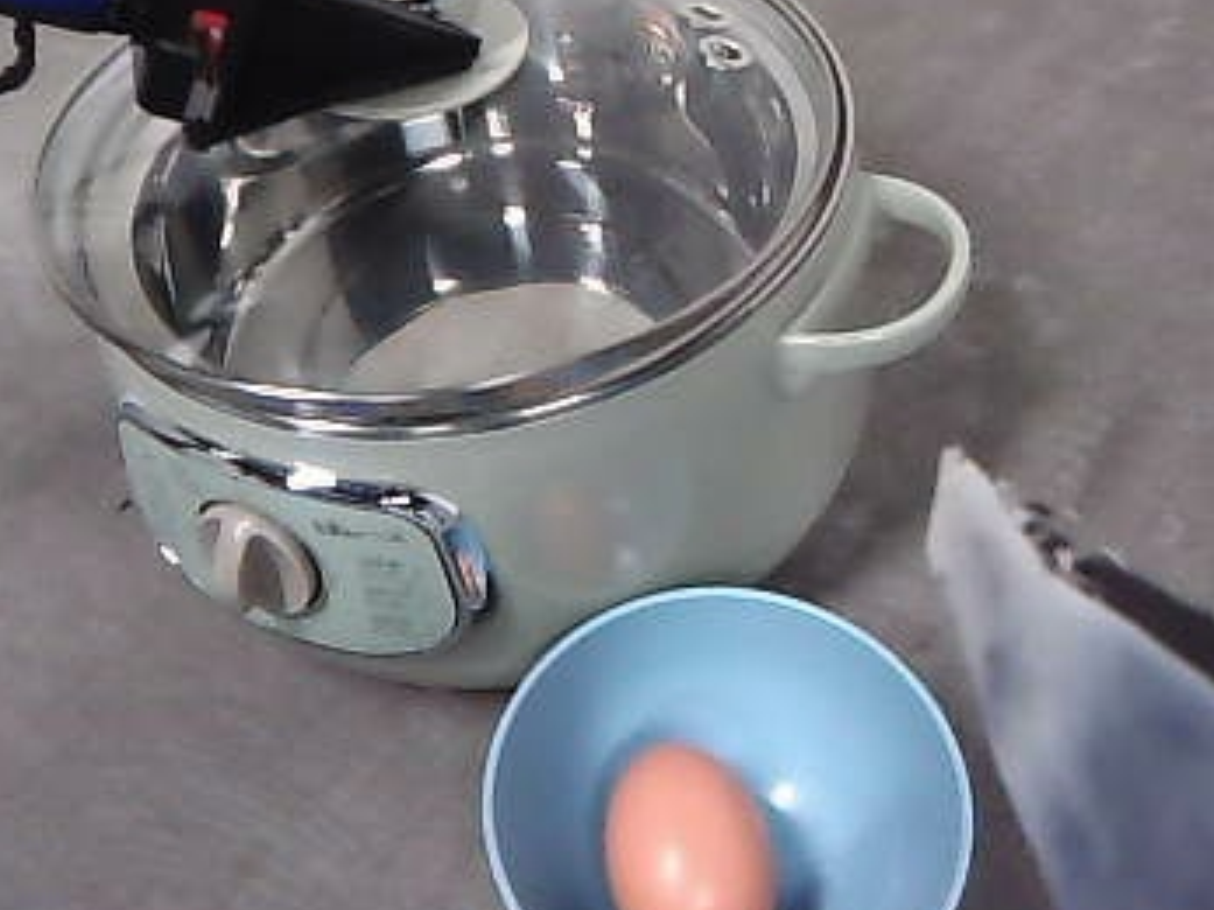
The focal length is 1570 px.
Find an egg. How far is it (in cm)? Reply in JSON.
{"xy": [694, 855], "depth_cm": 39.8}
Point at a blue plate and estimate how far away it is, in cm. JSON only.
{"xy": [827, 670], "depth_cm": 42.6}
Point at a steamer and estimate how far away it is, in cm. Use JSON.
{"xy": [687, 477], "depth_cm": 42.1}
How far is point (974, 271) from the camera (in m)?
0.582
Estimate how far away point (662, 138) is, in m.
0.542
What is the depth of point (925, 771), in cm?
39.9
